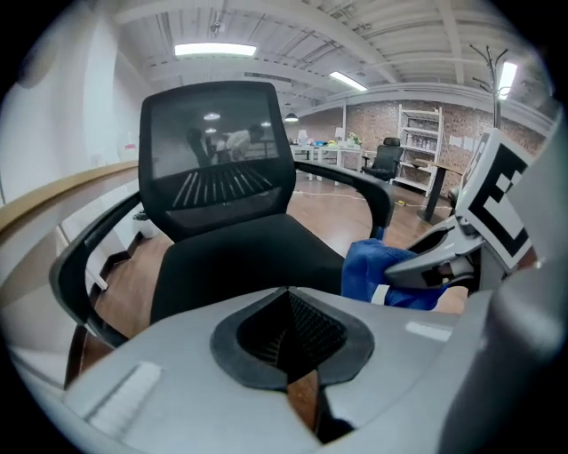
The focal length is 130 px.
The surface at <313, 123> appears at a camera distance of 4435 mm.
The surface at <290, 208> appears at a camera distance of 1728 mm.
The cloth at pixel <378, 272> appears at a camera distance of 151 mm.
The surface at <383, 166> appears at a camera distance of 1992 mm.
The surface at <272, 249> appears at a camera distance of 390 mm.
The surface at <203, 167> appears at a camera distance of 353 mm.
